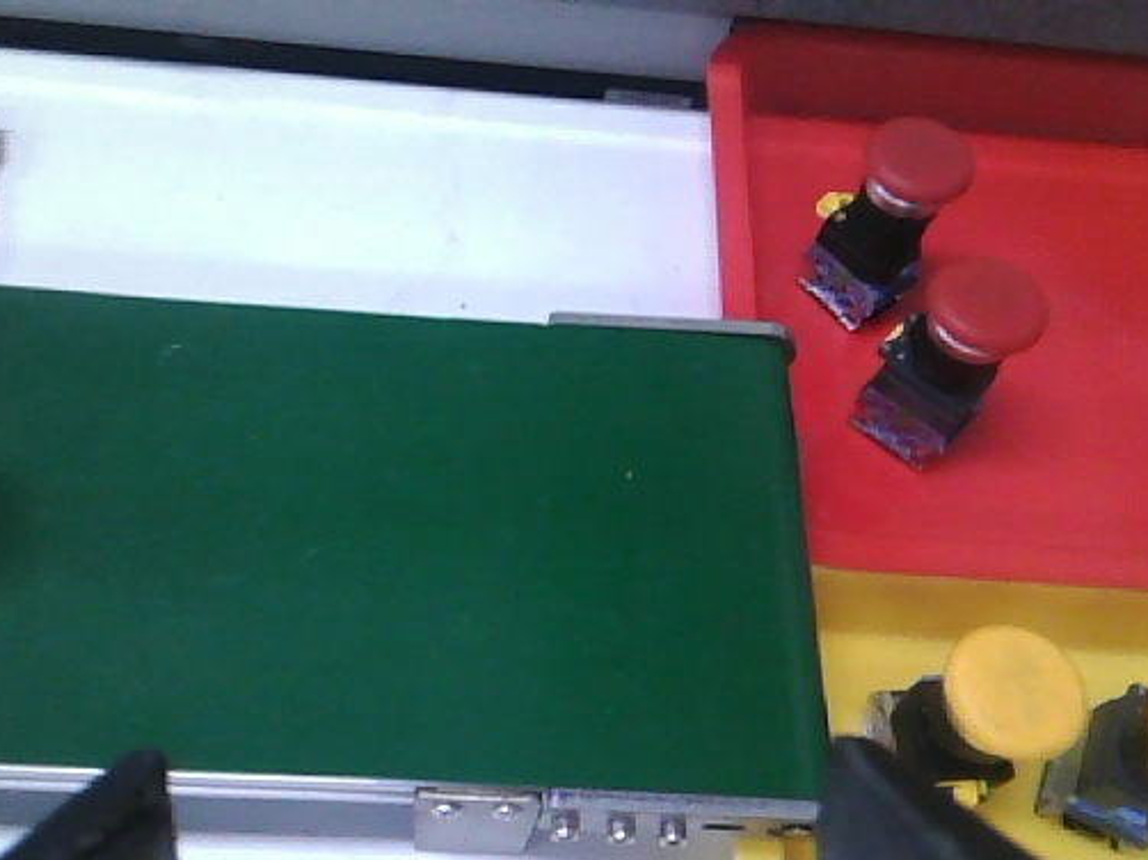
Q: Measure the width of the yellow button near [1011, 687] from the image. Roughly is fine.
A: 4 centimetres
